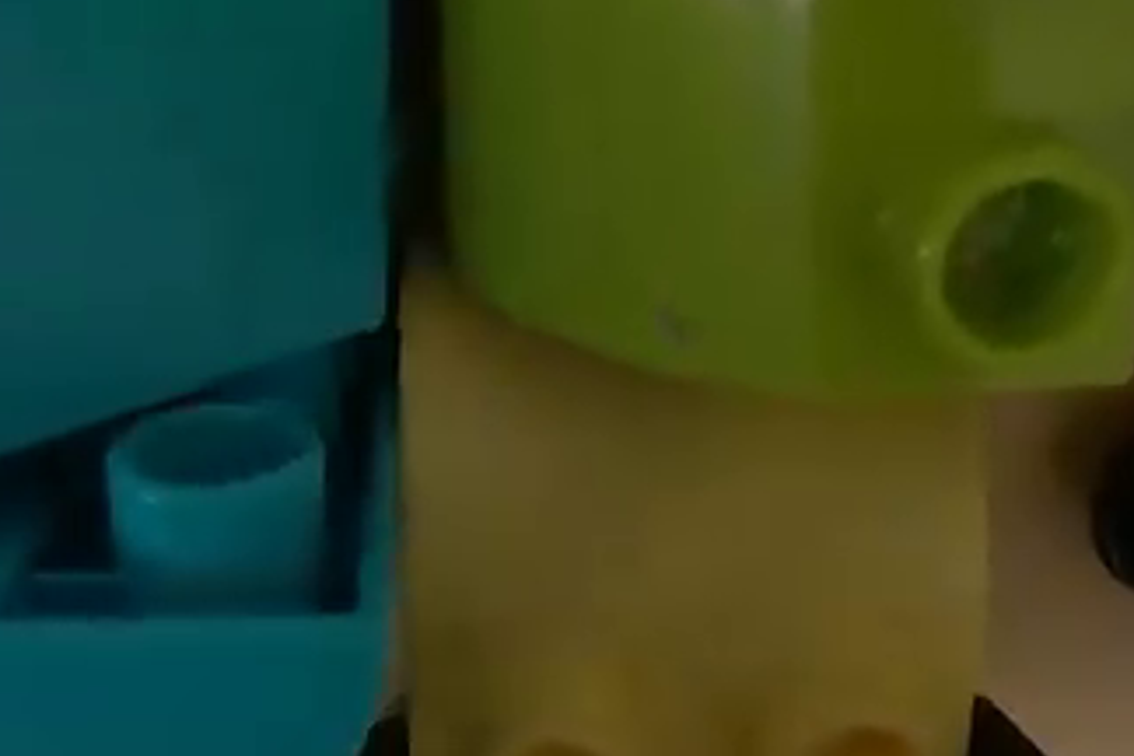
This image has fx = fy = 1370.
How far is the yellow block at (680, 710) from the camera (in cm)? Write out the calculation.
Physical size: about 3.0 cm
Edge pixels: (411, 710), (967, 710)
Apparent size = 967 - 411 = 556 px
Distance from the camera = focal length * physical size / apparent size = 1370 * 3.0 / 556 = 7.4 cm
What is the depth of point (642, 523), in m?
0.071
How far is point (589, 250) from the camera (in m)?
0.061
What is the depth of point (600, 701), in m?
0.072
